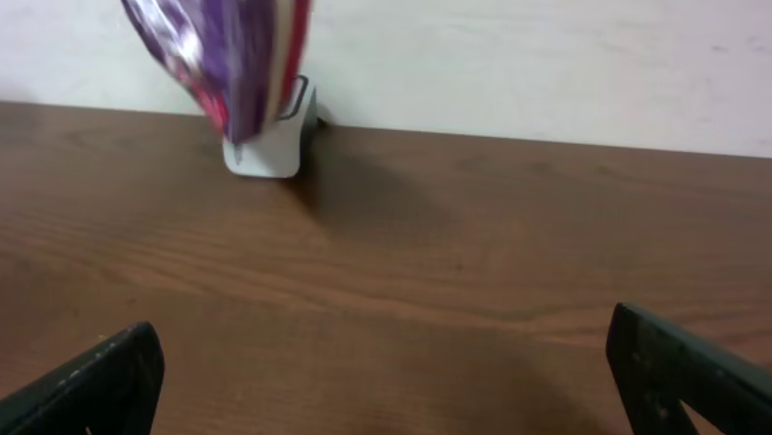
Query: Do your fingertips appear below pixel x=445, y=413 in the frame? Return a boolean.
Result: false
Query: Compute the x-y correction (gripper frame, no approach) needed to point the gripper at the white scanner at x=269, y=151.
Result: left by 11.3 cm and down by 8.7 cm
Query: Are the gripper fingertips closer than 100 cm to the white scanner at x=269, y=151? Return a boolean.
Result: true
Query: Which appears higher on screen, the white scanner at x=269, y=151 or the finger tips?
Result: the white scanner at x=269, y=151
